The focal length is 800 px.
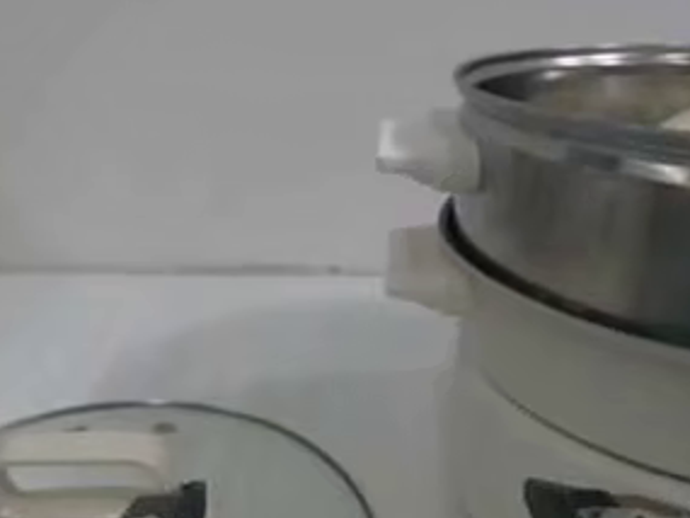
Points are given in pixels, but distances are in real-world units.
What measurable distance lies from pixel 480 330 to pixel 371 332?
0.26 m

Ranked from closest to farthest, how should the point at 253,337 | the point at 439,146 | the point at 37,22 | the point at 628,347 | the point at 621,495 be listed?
the point at 628,347 < the point at 621,495 < the point at 439,146 < the point at 253,337 < the point at 37,22

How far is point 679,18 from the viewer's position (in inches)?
25.66

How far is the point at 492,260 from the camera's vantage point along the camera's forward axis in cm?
34.8

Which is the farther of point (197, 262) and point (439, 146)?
point (197, 262)

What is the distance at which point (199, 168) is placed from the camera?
2.327 feet

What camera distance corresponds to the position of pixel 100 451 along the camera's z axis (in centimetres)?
35.5

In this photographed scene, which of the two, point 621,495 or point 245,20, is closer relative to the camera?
point 621,495

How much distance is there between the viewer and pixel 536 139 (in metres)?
0.30

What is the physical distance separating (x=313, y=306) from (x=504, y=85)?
285mm

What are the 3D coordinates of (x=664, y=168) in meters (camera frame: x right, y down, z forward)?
(0.105, -0.030, 0.266)

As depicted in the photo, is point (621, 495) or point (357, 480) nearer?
point (621, 495)

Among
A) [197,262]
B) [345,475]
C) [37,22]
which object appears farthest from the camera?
[197,262]

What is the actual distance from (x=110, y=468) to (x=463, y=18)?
18.18 inches

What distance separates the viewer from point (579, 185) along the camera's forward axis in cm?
29.2

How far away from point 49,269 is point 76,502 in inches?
16.40

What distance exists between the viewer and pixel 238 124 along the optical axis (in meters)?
0.70

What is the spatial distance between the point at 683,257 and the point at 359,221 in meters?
0.46

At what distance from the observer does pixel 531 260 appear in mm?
323

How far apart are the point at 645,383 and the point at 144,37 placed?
52.3cm

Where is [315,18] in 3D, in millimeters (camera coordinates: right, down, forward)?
(-24, -196, 663)

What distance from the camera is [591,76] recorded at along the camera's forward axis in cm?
48.0

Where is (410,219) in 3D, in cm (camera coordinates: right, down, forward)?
(5.8, -3.5, 71.9)
